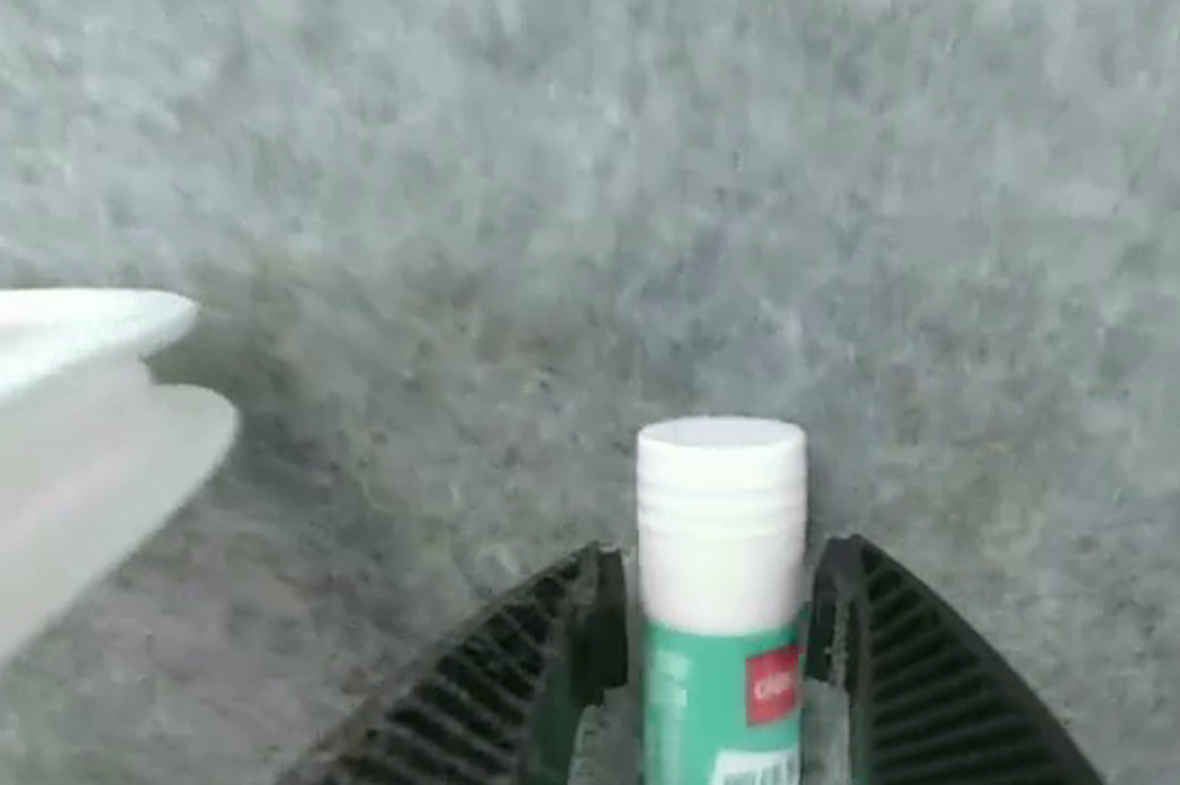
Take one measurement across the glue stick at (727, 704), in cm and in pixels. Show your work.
Real size ≈ 1.9 cm
Endpoints: (644, 704), (801, 704)
Size in the image = 801 - 644 = 157 px
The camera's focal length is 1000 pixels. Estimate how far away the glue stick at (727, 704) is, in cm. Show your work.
Depth = focal length · real size / size in the image = 1000 · 1.9 / 157 = 12.1 cm
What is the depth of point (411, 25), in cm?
12.0
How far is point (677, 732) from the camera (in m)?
0.121
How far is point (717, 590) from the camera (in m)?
0.116
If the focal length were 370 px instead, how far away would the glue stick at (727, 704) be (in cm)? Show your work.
Depth = focal length · real size / size in the image = 370 · 1.9 / 157 = 4.5 cm
